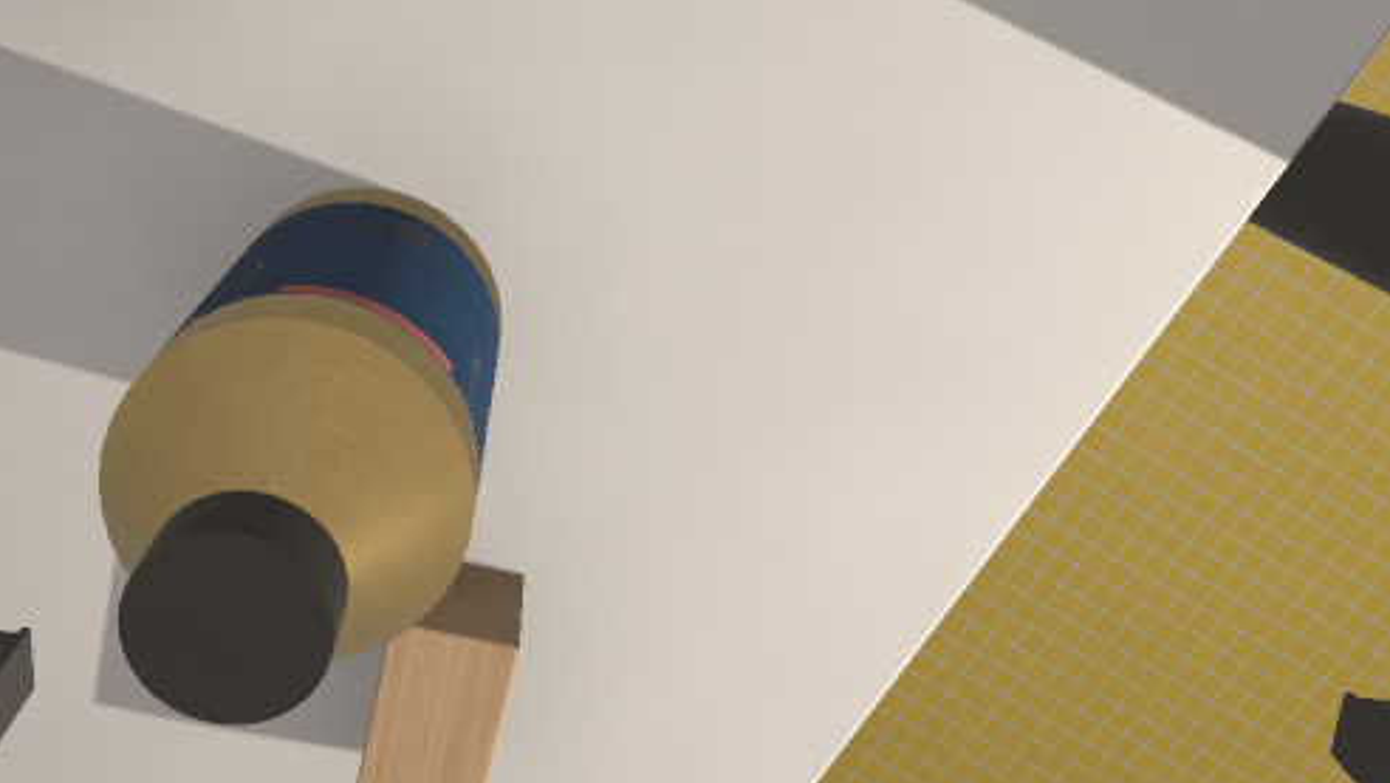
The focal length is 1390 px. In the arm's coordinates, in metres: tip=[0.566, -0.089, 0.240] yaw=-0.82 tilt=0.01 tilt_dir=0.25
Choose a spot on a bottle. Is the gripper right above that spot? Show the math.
Bottle: pixel (303, 456)
Going straight down, the gripper lands at: (605, 135)
Error right in the image ≈ -0.046 m
Error up in the image ≈ -0.029 m
Image right, in the arm's axes = (cos(yaw), sin(yaw)) = (cos(-0.82), sin(-0.82)) = (0.682, -0.731)
Image up, in the arm's axes = (-sin(yaw), cos(yaw)) = (0.731, 0.682)
Move = error right · image right + error up · image up = -0.046 · (0.682, -0.731) + (-0.029) · (0.731, 0.682) = (-0.053, 0.014) m
Goal = tip + move = (0.566, -0.089) + (-0.053, 0.014) = (0.513, -0.075) m
Length of the move = √((-0.053)² + 0.014²) = 0.055 m
Lined up (within 0.02 m)? 0.055 ≥ 0.02, so no
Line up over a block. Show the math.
Block: pixel (439, 719)
Going straight down, the gripper lands at: (605, 135)
Error right in the image ≈ -0.032 m
Error up in the image ≈ -0.128 m
Image right, in the arm's axes = (cos(yaw), sin(yaw)) = (cos(-0.82), sin(-0.82)) = (0.682, -0.731)
Image up, in the arm's axes = (-sin(yaw), cos(yaw)) = (0.731, 0.682)
Move = error right · image right + error up · image up = -0.032 · (0.682, -0.731) + (-0.128) · (0.731, 0.682) = (-0.115, -0.064) m
Goal = tip + move = (0.566, -0.089) + (-0.115, -0.064) = (0.451, -0.153) m
Length of the move = √((-0.115)² + (-0.064)²) = 0.132 m
Already lined up (within 0.02 m)? 0.132 ≥ 0.02, so no
